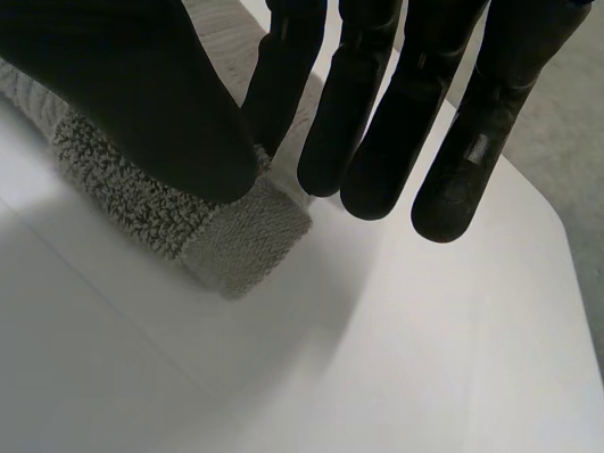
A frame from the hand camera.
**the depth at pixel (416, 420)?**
~17cm.

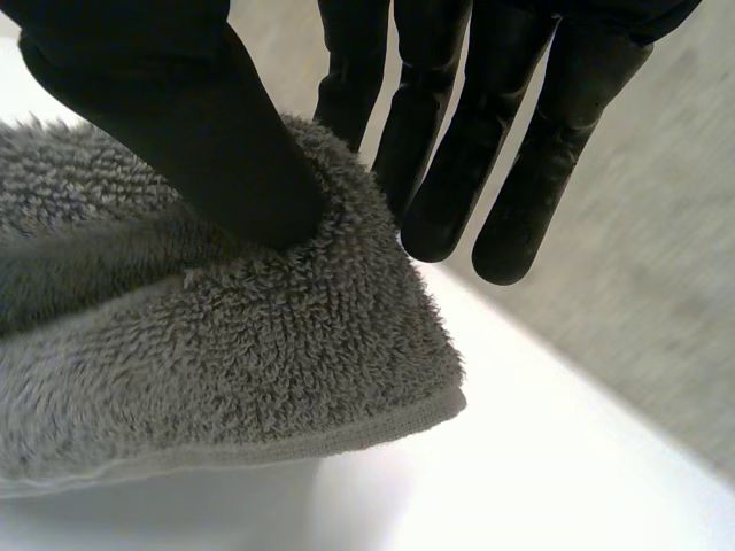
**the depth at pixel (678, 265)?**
~57cm.

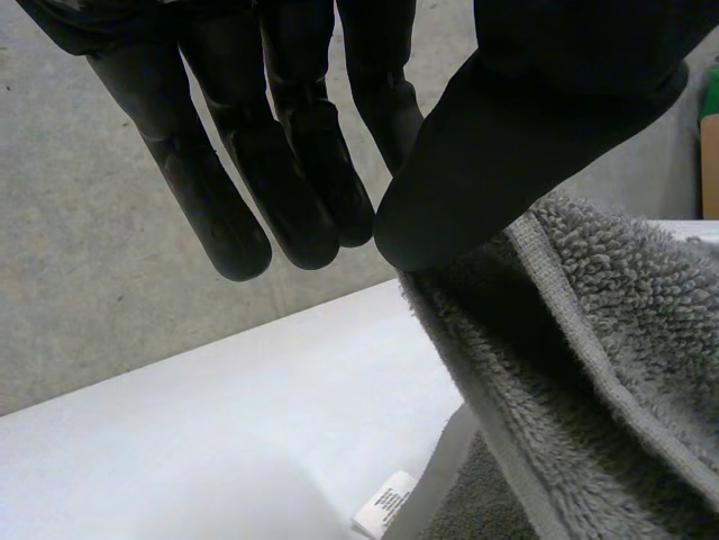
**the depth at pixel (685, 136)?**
~117cm.

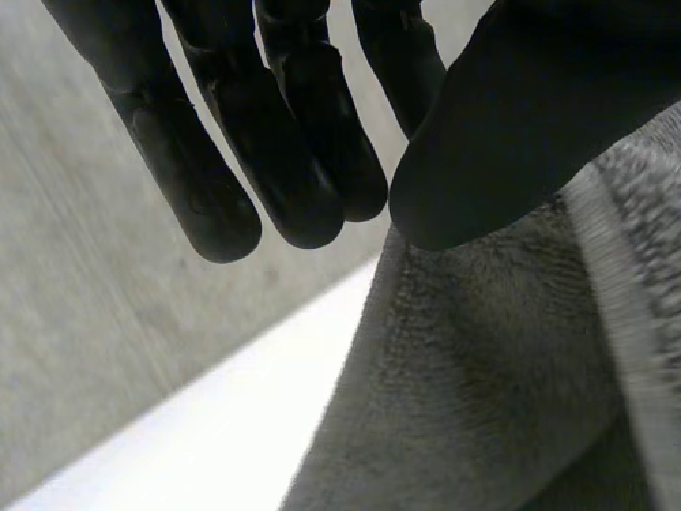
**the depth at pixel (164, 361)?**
~73cm.

